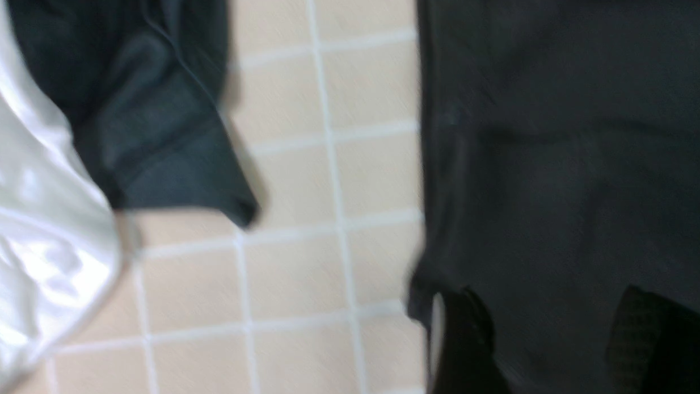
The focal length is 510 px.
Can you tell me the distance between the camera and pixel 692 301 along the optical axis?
0.634ft

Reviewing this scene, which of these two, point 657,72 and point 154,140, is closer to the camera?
point 657,72

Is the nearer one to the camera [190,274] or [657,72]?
[657,72]

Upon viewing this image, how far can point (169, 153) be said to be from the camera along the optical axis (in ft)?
0.706

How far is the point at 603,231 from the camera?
197mm

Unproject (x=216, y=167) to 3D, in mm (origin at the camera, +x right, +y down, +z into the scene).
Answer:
(-54, -12, 209)

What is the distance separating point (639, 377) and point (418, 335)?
11.0 cm

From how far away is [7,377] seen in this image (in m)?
0.223

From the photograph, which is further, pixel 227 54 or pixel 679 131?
pixel 227 54

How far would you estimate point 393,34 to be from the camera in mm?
209

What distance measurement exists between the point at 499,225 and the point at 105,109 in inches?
6.60

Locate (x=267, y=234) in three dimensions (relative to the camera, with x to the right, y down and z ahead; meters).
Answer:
(-0.035, 0.016, 0.216)

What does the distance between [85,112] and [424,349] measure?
0.557 feet

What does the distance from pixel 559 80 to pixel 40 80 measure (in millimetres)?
196

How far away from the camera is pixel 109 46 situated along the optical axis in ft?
0.683

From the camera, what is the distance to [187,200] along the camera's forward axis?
20.6 cm

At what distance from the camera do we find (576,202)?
0.198 m

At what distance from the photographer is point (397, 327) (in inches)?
8.34

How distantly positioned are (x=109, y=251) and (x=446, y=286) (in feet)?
0.464

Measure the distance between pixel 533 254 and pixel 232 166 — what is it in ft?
0.411

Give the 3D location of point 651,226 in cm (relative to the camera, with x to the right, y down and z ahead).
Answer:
(11.2, 1.1, 19.0)
